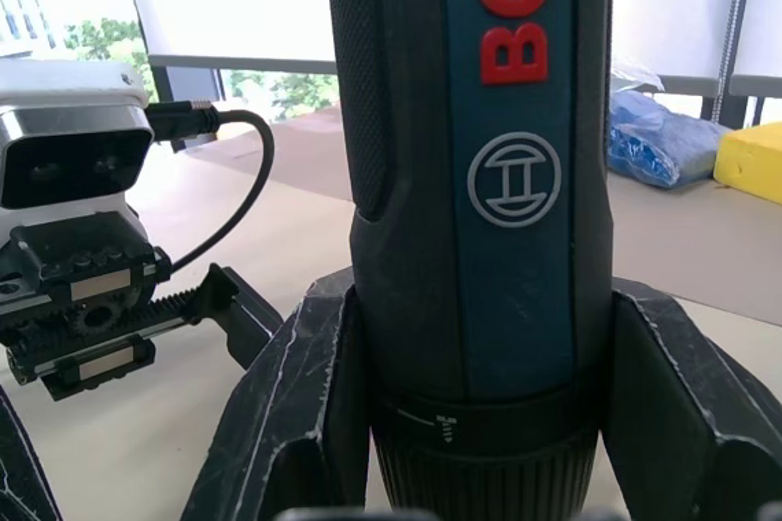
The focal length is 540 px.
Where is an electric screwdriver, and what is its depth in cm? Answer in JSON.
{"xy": [471, 2], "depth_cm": 6.0}
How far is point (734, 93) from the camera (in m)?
0.786
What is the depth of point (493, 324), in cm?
6.9
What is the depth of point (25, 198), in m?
0.172
